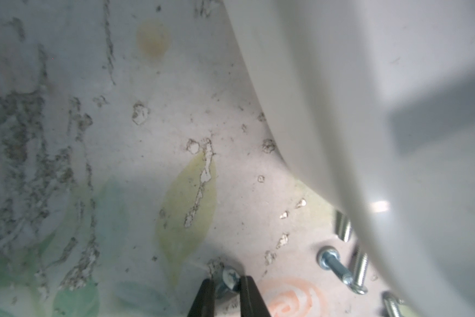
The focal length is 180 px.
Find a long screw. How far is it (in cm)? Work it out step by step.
Pixel: (358, 287)
Edges: (358, 248), (358, 293)
Size in the image = 293 − 248 = 45 px
Real size ≈ 2.7 cm
Depth = focal length × real size ÷ size in the image = 180 × 2.7 ÷ 45 = 10.8 cm
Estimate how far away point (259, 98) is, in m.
0.079
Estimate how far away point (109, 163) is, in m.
0.082
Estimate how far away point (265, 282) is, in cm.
9.9
